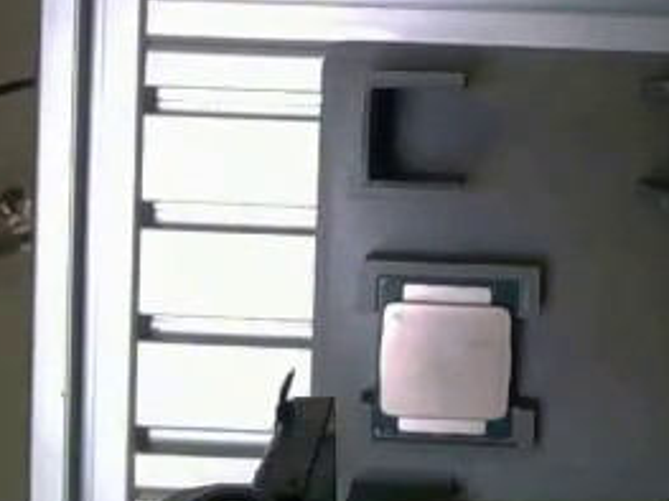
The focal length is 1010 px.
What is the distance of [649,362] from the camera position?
1.110 feet

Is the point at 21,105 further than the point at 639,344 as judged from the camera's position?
Yes

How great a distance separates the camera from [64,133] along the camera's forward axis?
0.353 meters

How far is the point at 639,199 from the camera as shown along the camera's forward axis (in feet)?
1.082

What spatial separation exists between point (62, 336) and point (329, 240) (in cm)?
10.0

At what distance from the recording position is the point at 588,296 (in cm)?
33.7

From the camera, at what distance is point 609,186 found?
0.331m

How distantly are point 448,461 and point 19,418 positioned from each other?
3.297 ft

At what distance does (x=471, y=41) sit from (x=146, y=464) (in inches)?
7.31

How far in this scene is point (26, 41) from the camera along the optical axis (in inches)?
46.66

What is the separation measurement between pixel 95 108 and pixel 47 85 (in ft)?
0.058

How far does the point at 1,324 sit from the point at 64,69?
3.131 ft

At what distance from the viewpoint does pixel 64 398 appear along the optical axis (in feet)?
1.207

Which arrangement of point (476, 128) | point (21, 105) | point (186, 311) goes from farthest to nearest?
point (21, 105), point (186, 311), point (476, 128)

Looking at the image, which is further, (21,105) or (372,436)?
(21,105)

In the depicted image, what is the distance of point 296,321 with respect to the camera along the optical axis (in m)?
0.357

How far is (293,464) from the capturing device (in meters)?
0.136

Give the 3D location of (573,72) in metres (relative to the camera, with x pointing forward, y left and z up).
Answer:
(0.327, -0.080, 0.059)

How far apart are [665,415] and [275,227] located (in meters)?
0.147

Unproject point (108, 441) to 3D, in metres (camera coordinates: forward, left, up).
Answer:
(0.370, 0.078, -0.065)

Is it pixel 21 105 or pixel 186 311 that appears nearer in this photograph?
pixel 186 311

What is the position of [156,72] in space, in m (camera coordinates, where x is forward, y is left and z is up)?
(0.347, 0.061, 0.061)

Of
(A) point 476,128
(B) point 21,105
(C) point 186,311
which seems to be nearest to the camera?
(A) point 476,128
